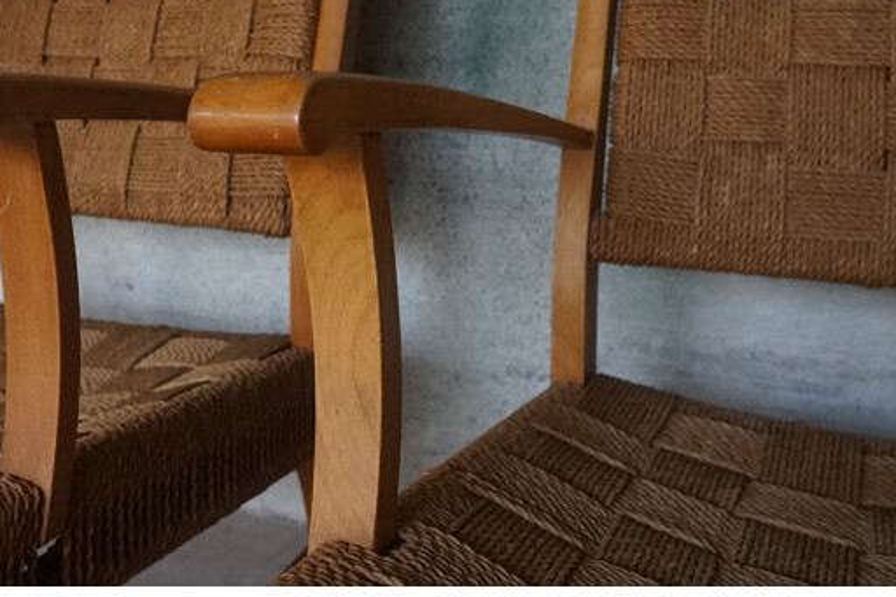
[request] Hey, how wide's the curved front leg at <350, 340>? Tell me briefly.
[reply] Maybe 5.4 centimeters.
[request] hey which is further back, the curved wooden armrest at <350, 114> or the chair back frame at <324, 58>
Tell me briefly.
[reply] I think the chair back frame.
